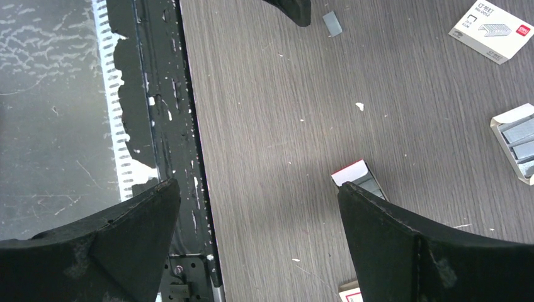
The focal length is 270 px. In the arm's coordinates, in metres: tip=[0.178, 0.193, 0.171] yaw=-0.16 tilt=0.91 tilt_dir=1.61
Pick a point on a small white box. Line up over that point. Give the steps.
Small white box: pixel (490, 29)
Where the gripper would land: (296, 171)
Error right in the image ≈ 0.176 m
Error up in the image ≈ 0.129 m
Image right, in the arm's axes = (cos(yaw), sin(yaw)) = (cos(-0.16), sin(-0.16)) = (0.987, -0.159)
Image up, in the arm's axes = (-sin(yaw), cos(yaw)) = (0.159, 0.987)
Move = error right · image right + error up · image up = 0.176 · (0.987, -0.159) + 0.129 · (0.159, 0.987) = (0.194, 0.099) m
Goal = tip + move = (0.178, 0.193) + (0.194, 0.099) = (0.372, 0.292) m
Length of the move = √(0.194² + 0.099²) = 0.218 m
Lined up before moving (within 0.02 m)? 0.218 ≥ 0.02, so no
